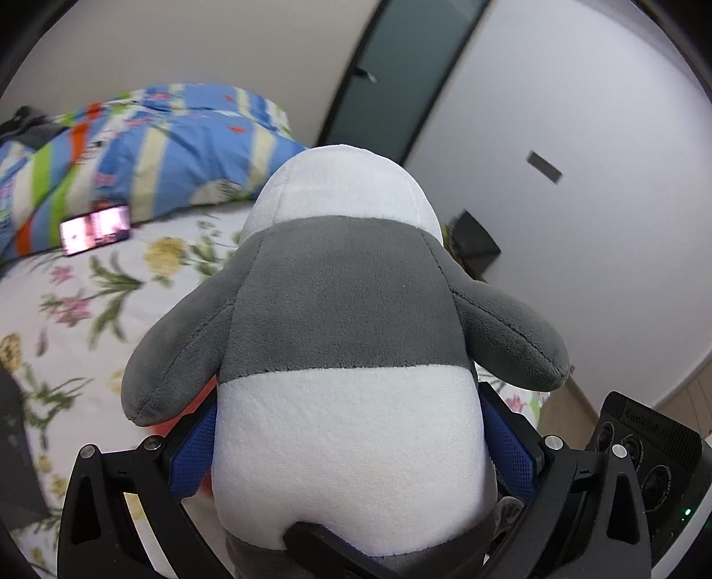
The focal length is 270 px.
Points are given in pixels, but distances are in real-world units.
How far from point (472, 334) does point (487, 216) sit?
187.8 centimetres

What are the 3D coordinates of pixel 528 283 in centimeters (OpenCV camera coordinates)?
(118.4, -13.5, 157.8)

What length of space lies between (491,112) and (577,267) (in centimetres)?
115.5

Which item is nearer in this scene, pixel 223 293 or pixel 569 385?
pixel 223 293

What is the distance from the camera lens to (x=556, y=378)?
82 mm

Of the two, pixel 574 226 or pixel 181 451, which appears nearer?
pixel 181 451

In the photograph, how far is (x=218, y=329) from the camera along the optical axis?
3.51 inches

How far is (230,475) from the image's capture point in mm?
75

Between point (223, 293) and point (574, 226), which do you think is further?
point (574, 226)

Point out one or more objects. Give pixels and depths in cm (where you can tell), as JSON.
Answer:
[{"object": "lit phone", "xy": [96, 230]}, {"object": "blue striped pillow", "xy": [134, 147]}, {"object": "dark box", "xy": [472, 241], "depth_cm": 159.7}, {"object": "white floral sheet", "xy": [89, 303]}]

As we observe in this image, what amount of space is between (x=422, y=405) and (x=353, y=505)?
0.130 ft

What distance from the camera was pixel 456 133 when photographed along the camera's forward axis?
5.132 ft

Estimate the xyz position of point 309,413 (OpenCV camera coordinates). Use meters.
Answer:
(-0.014, 0.034, 0.080)

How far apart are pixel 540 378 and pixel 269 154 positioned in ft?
1.93

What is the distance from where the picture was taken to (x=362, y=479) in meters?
0.07

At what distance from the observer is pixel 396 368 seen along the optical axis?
0.09m

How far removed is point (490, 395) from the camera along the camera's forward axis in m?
0.10

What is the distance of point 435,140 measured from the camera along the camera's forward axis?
169.4 centimetres
